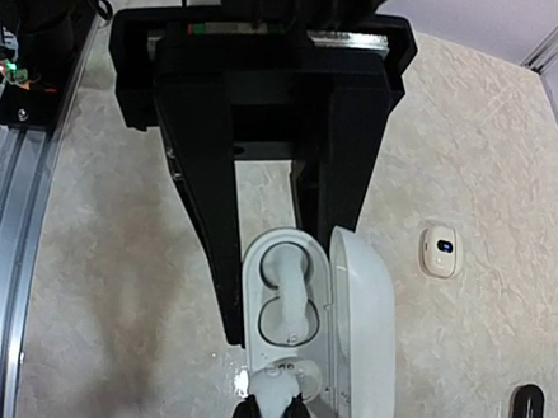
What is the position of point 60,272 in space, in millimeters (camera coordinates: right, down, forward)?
(-187, 56, 338)

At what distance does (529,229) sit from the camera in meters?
0.500

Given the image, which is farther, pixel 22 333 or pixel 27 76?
pixel 27 76

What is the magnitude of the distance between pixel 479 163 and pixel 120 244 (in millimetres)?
438

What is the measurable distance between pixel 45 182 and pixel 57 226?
0.047 metres

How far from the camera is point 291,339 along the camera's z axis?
110 millimetres

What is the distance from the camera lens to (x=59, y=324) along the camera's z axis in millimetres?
322

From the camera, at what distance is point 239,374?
34.7 centimetres

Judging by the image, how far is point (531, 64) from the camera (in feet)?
2.293

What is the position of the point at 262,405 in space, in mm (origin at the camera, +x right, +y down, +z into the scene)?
(-3, 43, 88)

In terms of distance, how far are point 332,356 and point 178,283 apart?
0.275 m

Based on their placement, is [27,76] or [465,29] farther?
[465,29]

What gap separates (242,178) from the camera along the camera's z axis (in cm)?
42.1

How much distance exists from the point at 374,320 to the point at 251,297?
0.109 feet

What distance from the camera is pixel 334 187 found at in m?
0.124

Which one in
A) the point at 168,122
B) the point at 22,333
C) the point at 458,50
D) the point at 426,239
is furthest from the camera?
the point at 458,50

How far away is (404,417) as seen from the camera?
36.6cm

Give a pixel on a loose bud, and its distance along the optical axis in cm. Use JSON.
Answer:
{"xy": [292, 287], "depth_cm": 11.3}
